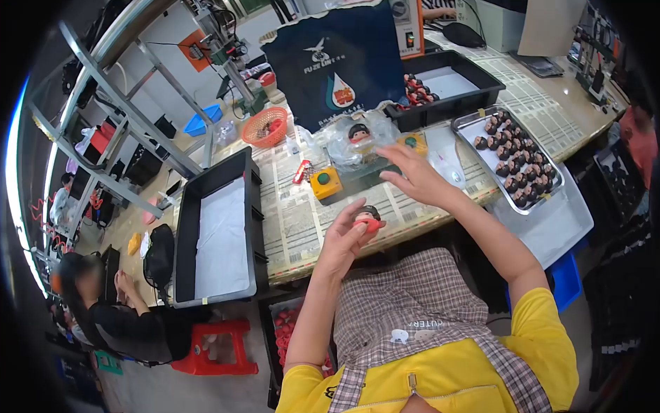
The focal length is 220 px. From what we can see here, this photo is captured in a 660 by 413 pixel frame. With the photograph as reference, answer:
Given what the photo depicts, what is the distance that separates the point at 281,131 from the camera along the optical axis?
69.6 cm

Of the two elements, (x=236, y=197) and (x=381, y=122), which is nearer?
(x=381, y=122)

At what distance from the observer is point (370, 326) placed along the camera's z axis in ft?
1.672

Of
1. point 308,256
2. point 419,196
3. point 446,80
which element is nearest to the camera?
point 419,196

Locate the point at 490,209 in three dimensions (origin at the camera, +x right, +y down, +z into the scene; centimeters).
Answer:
(45.8, 0.7, 49.7)

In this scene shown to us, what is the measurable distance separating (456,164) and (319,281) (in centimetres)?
43.6

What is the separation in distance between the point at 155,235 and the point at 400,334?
92.6cm

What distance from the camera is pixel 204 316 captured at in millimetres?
1093

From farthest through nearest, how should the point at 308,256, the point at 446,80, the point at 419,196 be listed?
the point at 446,80 → the point at 308,256 → the point at 419,196

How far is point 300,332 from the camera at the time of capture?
36.5 cm

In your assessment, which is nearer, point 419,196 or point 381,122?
point 419,196

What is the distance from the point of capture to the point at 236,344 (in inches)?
42.23

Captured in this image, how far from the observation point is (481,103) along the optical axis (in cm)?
51.9

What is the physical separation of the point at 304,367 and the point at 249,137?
2.496 ft

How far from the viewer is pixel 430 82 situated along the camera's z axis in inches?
26.17

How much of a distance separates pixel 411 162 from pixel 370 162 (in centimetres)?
18.0

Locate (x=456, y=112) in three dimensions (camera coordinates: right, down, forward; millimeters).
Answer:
(381, -286, 532)

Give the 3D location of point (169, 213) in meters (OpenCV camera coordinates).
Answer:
(-0.750, 0.033, 0.805)

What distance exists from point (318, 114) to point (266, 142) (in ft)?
1.469

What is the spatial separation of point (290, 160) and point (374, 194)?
30.9cm

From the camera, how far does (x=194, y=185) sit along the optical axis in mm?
687

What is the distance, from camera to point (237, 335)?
110.8cm

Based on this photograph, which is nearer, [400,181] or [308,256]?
[400,181]
